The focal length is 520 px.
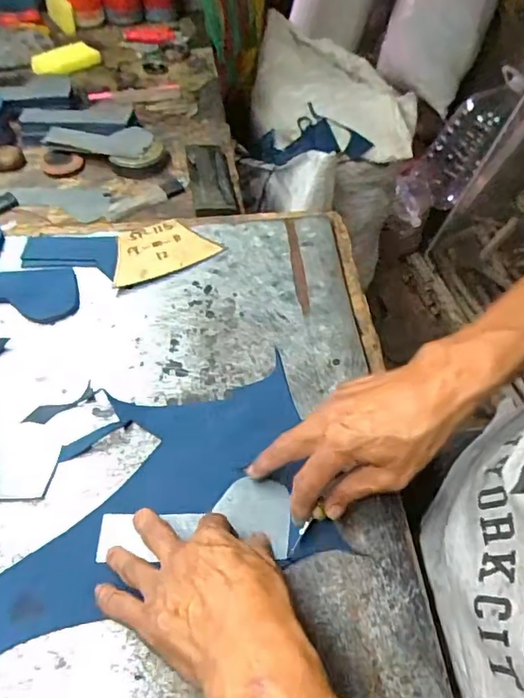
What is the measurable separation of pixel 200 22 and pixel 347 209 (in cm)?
51.9

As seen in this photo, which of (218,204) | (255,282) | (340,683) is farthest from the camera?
(218,204)

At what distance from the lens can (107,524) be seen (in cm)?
39.8

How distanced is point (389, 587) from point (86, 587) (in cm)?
22.1

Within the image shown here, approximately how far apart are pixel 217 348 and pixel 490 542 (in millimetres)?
287

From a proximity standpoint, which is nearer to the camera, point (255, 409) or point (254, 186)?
point (255, 409)

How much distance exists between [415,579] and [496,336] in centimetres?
18.9

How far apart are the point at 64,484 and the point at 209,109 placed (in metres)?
0.671

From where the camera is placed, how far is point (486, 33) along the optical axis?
67.77 inches

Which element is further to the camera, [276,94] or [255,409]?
[276,94]

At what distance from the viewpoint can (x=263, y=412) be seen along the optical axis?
1.521 feet

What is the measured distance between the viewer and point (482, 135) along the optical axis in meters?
1.607

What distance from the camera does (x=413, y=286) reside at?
179.9 cm

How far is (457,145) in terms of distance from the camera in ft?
5.385

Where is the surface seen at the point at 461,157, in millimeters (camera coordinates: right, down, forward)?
(644, -621, 1670)

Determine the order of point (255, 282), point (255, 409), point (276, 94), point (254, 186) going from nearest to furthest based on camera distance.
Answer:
point (255, 409) → point (255, 282) → point (254, 186) → point (276, 94)

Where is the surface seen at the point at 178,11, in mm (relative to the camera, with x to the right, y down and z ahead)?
(-169, -683, 1044)

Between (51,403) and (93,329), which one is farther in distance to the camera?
(93,329)

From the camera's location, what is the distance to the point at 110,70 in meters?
0.901

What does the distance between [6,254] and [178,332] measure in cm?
21.8

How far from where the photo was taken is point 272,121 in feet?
3.994

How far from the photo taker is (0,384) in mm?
467

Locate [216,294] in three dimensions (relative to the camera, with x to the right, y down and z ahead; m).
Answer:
(-0.048, -0.058, 0.545)
